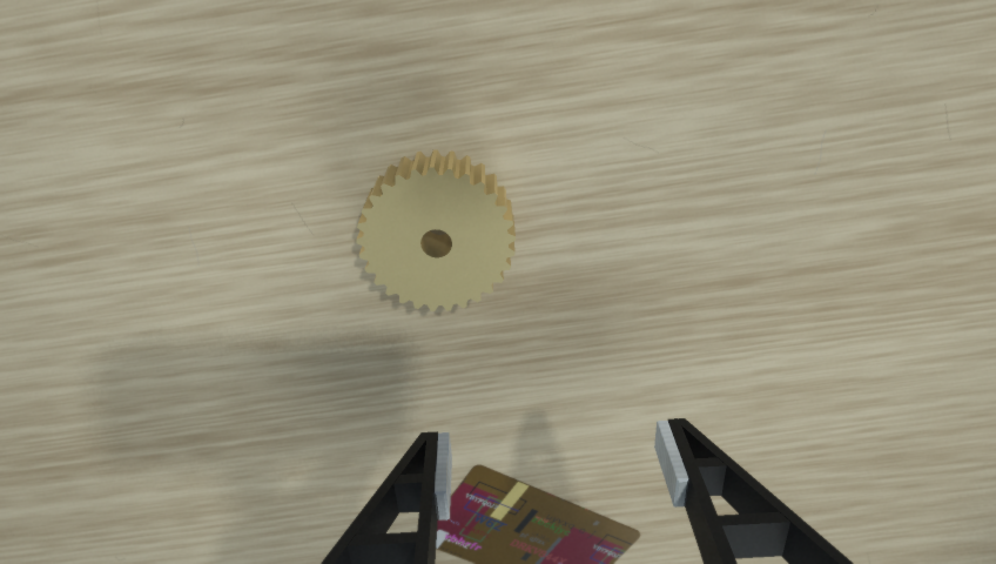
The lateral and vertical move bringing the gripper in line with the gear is 1 in left and 1 in up.
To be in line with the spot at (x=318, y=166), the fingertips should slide 3 in left.
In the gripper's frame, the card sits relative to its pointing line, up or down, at 5 in down.
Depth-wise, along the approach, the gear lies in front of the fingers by 3 in.
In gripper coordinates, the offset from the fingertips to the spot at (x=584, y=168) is 1 in right, 1 in up and 4 in forward.
